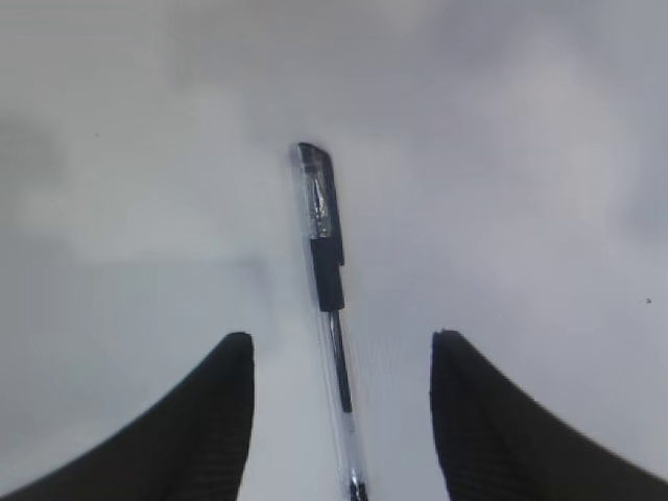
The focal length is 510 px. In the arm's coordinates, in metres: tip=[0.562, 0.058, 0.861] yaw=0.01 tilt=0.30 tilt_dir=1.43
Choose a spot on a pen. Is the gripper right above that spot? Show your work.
Pen: at (325, 271)
Where the gripper would land: (331, 299)
Error right in the picture ≈ -0.002 m
Error up in the picture ≈ 0.011 m
Picture right, in the arm's axes = (cos(yaw), sin(yaw)) = (cos(0.01), sin(0.01)) = (1.000, 0.010)
Picture up, in the arm's axes = (-sin(yaw), cos(yaw)) = (-0.010, 1.000)
Move = error right · picture right + error up · picture up = -0.002 · (1.000, 0.010) + 0.011 · (-0.010, 1.000) = (-0.002, 0.011) m
New position = tip + move = (0.562, 0.058) + (-0.002, 0.011) = (0.560, 0.069) m
Distance to move = √((-0.002)² + 0.011²) = 0.011 m
Lined up (within 0.02 m)? 0.011 < 0.02, so yes
